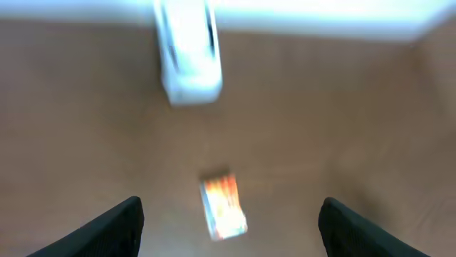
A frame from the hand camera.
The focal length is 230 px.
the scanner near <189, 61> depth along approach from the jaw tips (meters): 0.266
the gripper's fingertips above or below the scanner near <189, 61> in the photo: below
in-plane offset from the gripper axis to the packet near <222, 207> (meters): left: 0.010; down: 0.167
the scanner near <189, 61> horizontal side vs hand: left
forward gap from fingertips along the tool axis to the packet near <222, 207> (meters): 0.170
